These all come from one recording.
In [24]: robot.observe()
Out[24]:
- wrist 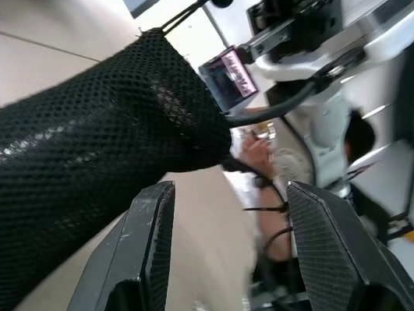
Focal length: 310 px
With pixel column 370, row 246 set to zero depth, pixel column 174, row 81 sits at 2.0 inches.
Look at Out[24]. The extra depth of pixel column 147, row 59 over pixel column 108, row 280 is 2.3 inches.
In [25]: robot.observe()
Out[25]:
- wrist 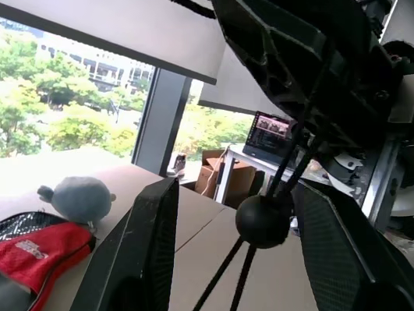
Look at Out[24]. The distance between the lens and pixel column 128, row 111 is 4.4 inches.
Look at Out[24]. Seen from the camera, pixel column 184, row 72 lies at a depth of 4.7 inches.
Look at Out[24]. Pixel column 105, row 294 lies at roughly 2.3 inches from the camera.
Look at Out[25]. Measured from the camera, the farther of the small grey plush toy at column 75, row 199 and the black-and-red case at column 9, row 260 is the small grey plush toy.
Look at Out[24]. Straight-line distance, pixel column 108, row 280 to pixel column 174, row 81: 3.0 inches.
